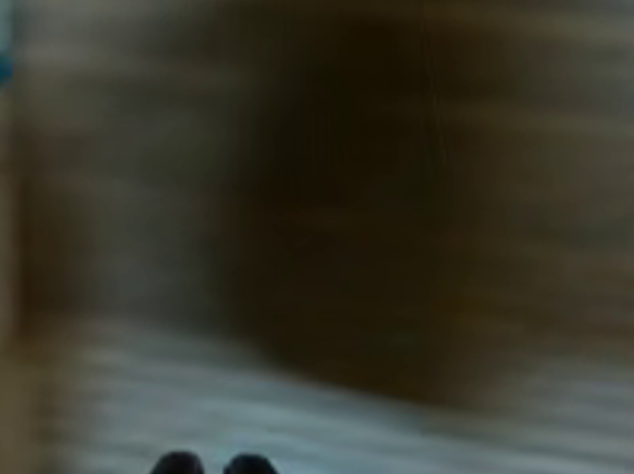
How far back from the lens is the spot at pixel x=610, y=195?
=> 10.8 cm
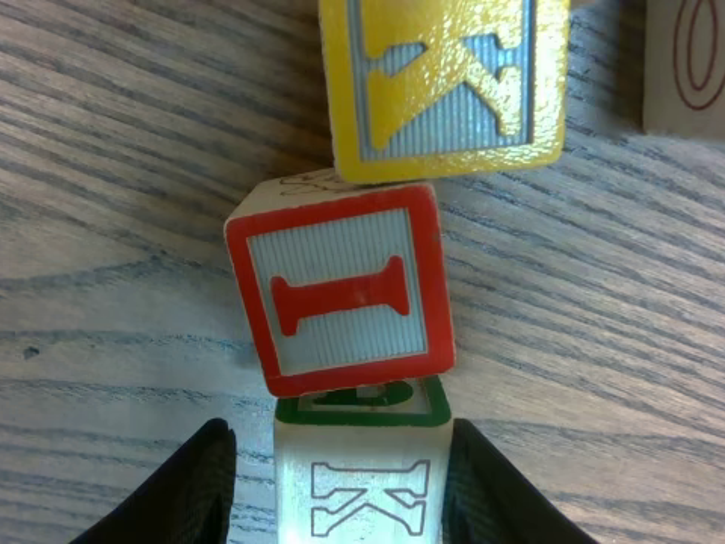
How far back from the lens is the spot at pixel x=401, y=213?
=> 6.9 cm
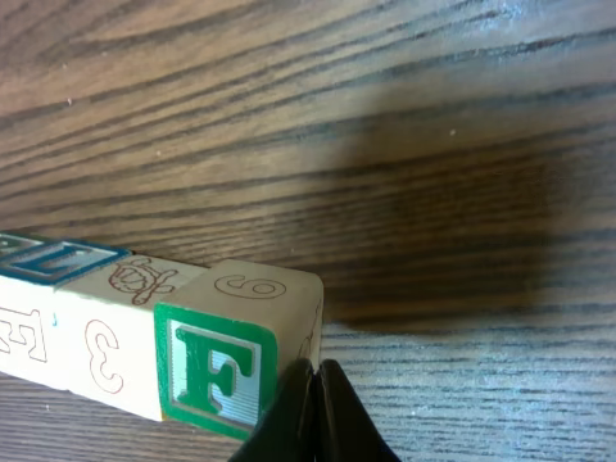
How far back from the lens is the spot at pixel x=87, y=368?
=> 10.5 cm
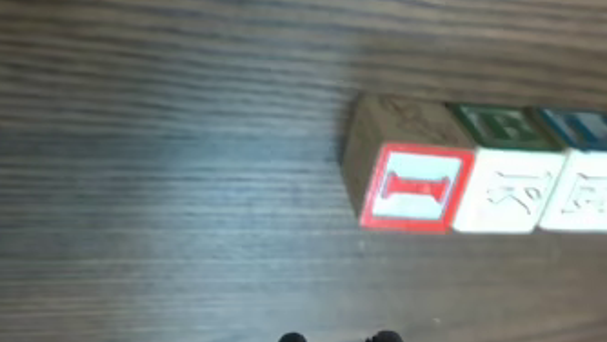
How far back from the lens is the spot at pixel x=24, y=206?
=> 19.2 cm
